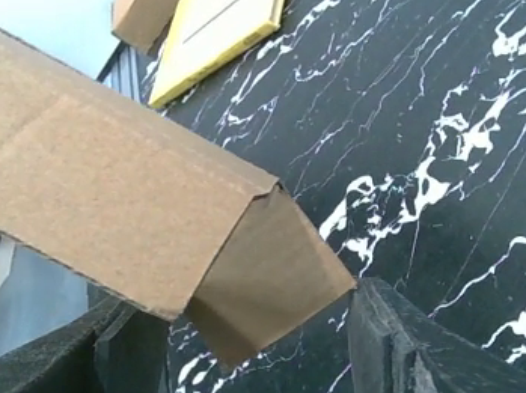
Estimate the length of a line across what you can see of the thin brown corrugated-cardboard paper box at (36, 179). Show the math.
True size ≈ 3.5 cm
Edge pixels: (7, 234), (91, 80)
Size in pixels = √((91 − 7)² + (234 − 80)²) = 175 px
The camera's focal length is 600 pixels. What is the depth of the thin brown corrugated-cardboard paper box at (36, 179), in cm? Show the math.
Distance from the camera = focal length × true size / size in pixels = 600 × 3.5 / 175 = 12.0 cm
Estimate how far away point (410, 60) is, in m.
0.352
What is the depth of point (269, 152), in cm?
44.0
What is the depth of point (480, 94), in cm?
30.0
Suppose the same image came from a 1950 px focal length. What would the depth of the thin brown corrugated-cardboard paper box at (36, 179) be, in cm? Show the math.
Distance from the camera = focal length × true size / size in pixels = 1950 × 3.5 / 175 = 39.0 cm
